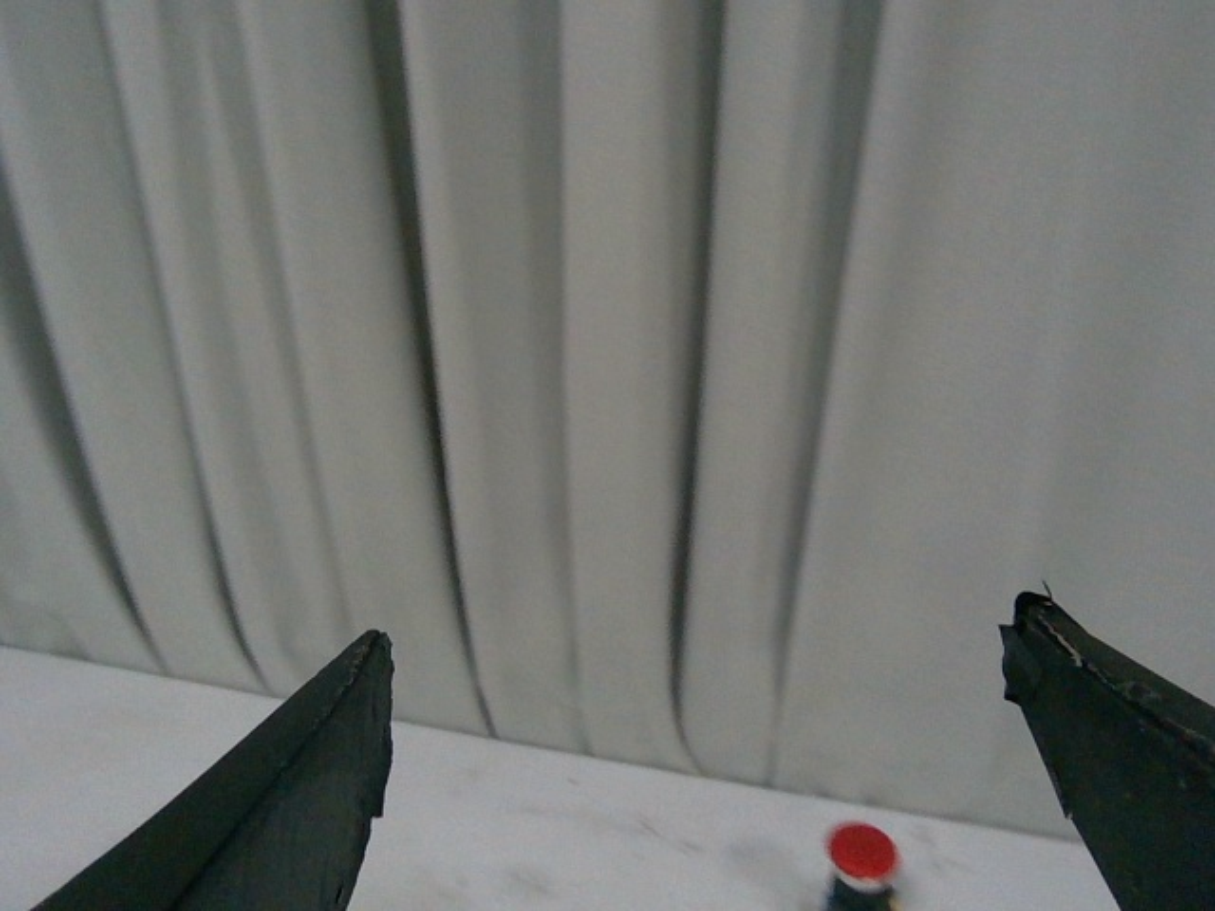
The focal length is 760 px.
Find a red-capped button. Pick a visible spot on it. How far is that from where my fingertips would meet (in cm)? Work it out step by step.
Where the fingertips would meet: at (667, 635), depth ≈ 10.0 cm
Red-capped button: at (862, 853), depth ≈ 42.5 cm
Forward = object depth − fingertip depth = 42.5 − 10.0 = 32.5 cm
Right of the fingertips ≈ 13.6 cm
Down from the fingertips ≈ 19.7 cm
Distance = √(forward² + right² + down²) = √(32.5² + 13.6² + 19.7²) = 40.4 cm
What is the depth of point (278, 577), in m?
0.64
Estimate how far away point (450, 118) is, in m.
0.42
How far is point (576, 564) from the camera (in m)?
0.51
